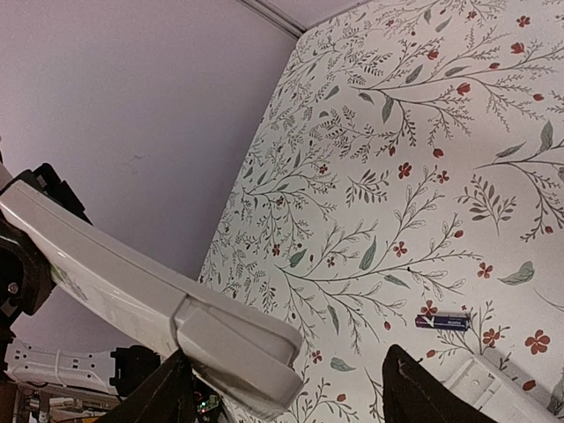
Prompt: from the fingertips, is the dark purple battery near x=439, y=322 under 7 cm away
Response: No.

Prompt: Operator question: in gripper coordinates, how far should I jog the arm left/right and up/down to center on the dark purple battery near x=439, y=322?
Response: Right by 11.6 cm and down by 7.2 cm.

